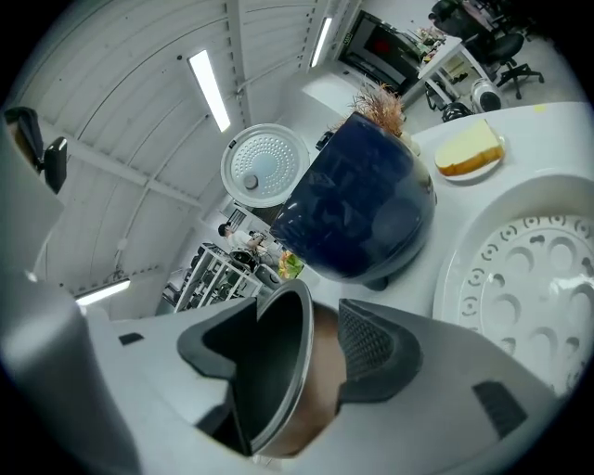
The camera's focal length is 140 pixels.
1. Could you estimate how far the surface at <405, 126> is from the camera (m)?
2.24 m
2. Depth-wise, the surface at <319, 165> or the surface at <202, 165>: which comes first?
the surface at <319, 165>
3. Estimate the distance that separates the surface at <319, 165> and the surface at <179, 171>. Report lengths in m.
2.76 m
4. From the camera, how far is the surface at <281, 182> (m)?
0.39 m
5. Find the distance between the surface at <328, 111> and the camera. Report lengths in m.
2.43 m
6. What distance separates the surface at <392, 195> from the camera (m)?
0.13 m
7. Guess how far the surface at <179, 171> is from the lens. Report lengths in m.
1.82 m
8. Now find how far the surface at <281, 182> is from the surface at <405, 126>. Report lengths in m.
3.85 m
